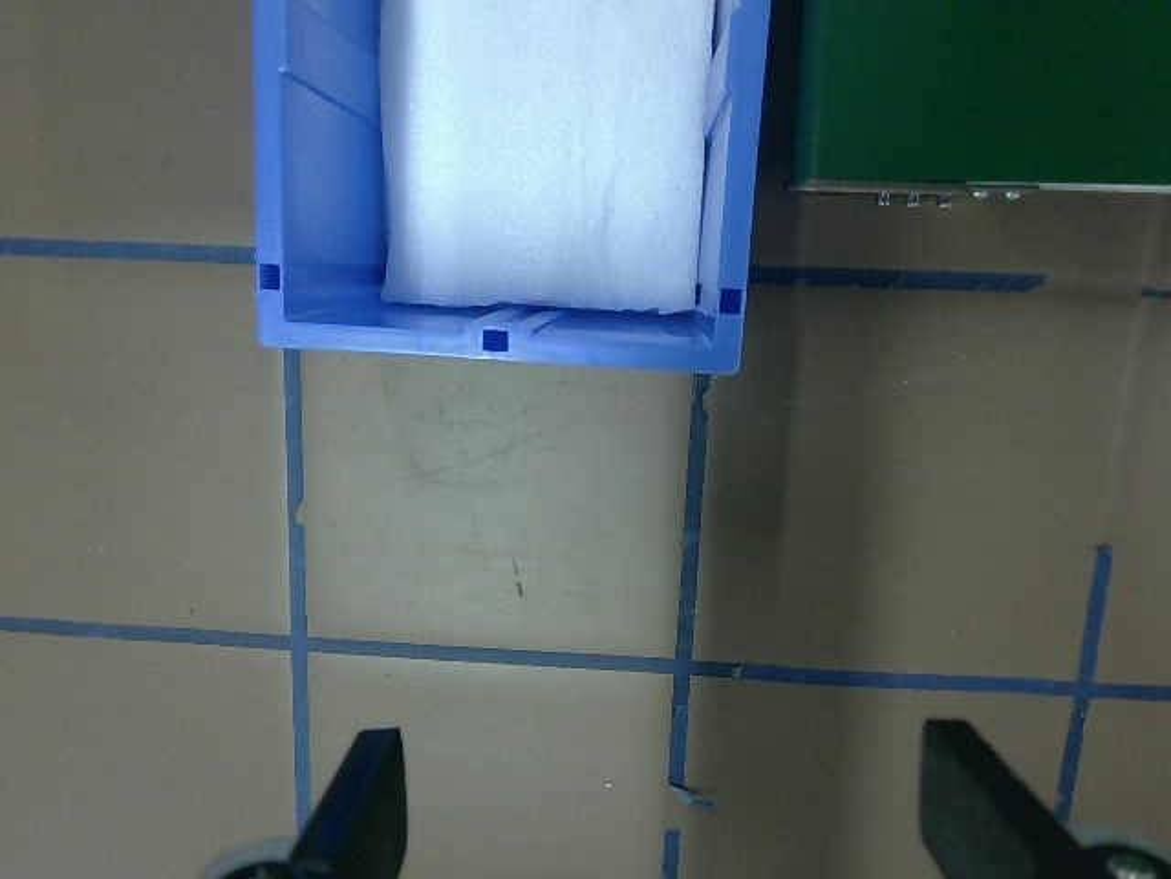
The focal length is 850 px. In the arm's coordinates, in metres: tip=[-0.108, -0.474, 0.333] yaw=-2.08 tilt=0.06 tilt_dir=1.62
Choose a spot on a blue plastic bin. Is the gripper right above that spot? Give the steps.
Blue plastic bin: pixel (319, 123)
Where the gripper would land: (646, 455)
Error right in the picture ≈ -0.140 m
Error up in the picture ≈ 0.167 m
Picture right, in the arm's axes = (cos(yaw), sin(yaw)) = (cos(-2.08), sin(-2.08)) = (-0.487, -0.873)
Picture up, in the arm's axes = (-sin(yaw), cos(yaw)) = (0.873, -0.487)
Move = error right × picture right + error up × picture up = -0.140 × (-0.487, -0.873) + 0.167 × (0.873, -0.487) = (0.214, 0.041) m
Target = tip + move = (-0.108, -0.474) + (0.214, 0.041) = (0.106, -0.433) m
Length of the move = √(0.214² + 0.041²) = 0.218 m
Lined up (within 0.02 m)? 0.218 ≥ 0.02, so no
